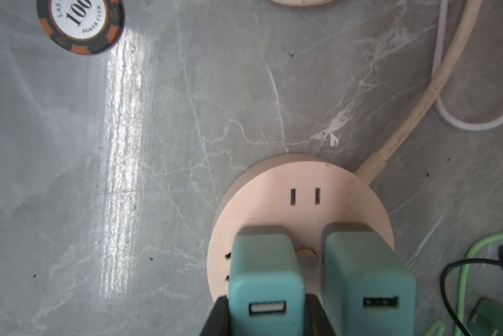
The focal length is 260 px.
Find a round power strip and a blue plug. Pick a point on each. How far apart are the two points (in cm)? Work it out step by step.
Round power strip: pixel (307, 180), depth ≈ 13.1 cm
Blue plug: pixel (265, 277), depth ≈ 8.4 cm
Offset across the image ≈ 3.3 cm
Depth offset = 13.1 − 8.4 = 4.7 cm
Straight-line distance = √(offset across the image² + depth offset²) = √(3.3² + 4.7²) = 5.7 cm
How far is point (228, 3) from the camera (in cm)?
14.3
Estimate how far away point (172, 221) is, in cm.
15.4
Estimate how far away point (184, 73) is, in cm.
14.5
